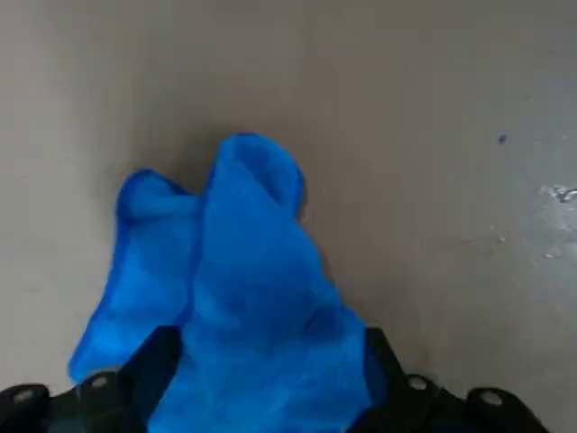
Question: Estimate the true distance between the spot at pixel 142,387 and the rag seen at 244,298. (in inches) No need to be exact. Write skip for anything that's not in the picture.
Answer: 2 in.

